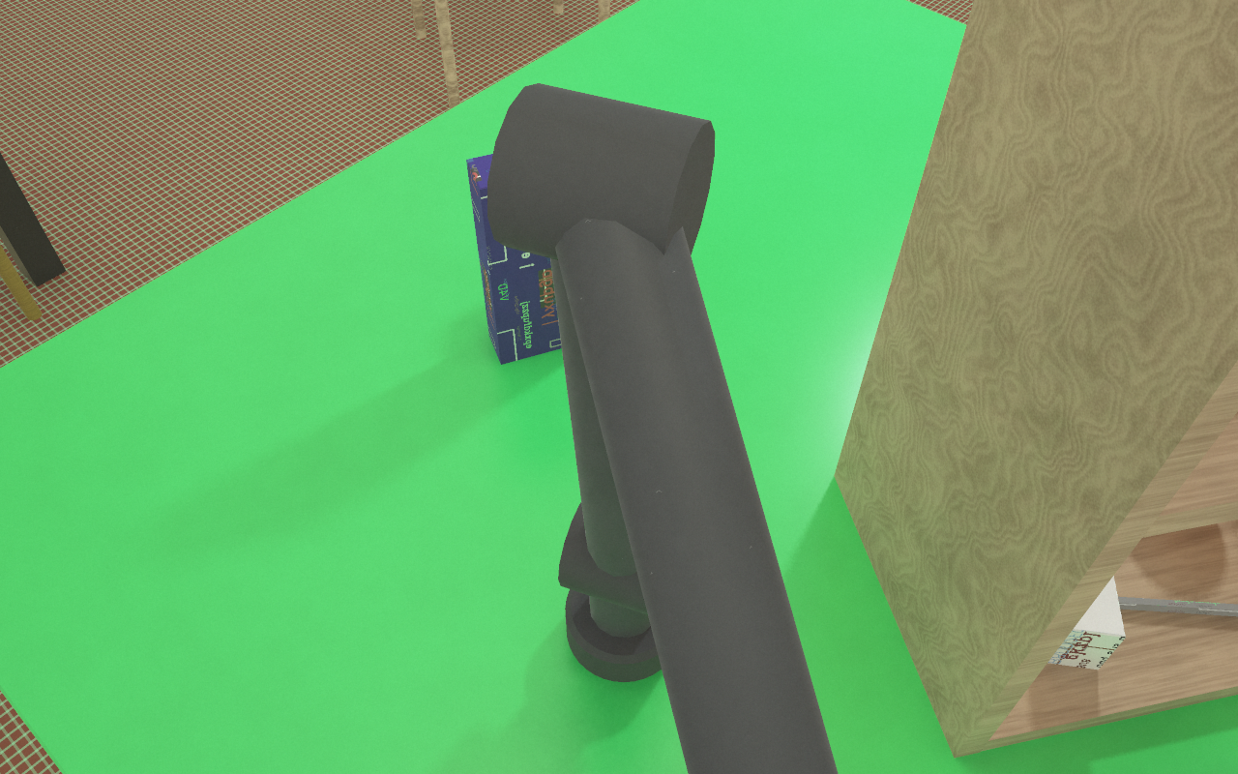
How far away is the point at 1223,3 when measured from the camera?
332 mm

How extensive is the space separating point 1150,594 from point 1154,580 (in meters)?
0.012

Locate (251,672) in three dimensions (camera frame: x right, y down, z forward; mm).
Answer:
(-242, 188, 669)

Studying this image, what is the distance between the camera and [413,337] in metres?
0.864

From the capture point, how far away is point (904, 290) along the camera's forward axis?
602 mm

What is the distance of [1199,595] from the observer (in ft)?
2.271

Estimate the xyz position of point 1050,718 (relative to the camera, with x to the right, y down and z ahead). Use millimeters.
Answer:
(270, 207, 636)

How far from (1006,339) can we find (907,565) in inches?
8.49

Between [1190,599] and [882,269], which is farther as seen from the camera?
[882,269]

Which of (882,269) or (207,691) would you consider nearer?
(207,691)

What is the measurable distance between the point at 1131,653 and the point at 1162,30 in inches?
17.73

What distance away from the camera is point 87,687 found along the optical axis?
0.661 metres

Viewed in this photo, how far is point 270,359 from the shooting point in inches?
33.33

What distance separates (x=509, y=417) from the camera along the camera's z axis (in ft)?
2.654

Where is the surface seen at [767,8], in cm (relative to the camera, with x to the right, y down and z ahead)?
(17.8, -45.3, 121.4)

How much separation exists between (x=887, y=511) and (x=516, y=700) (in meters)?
0.275

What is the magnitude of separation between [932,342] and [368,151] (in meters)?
2.014

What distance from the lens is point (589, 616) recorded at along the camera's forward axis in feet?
2.161

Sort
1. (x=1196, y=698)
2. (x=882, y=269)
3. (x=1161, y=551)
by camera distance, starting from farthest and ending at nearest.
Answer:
(x=882, y=269) > (x=1161, y=551) > (x=1196, y=698)

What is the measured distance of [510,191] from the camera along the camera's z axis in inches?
13.39

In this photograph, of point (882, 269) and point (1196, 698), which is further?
point (882, 269)

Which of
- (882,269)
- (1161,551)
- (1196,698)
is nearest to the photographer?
(1196,698)

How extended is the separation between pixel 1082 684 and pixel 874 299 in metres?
0.372
